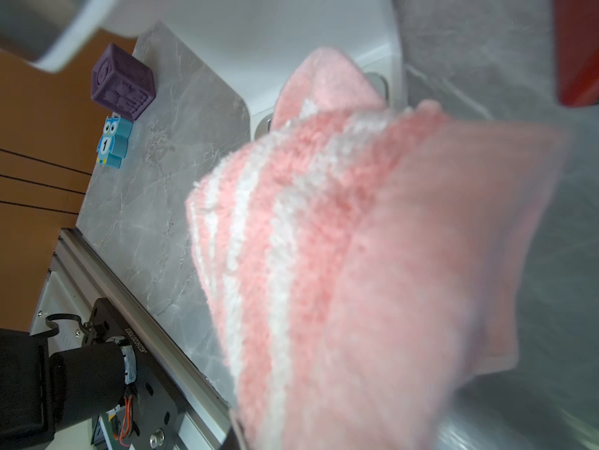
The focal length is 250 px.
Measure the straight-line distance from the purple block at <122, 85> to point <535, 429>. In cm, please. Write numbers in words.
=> Forty-six centimetres
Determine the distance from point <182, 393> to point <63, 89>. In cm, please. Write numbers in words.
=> Forty-seven centimetres
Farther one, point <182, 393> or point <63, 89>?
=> Point <63, 89>
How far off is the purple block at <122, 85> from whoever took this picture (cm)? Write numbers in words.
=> Thirty-one centimetres
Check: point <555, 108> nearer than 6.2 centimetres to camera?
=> No
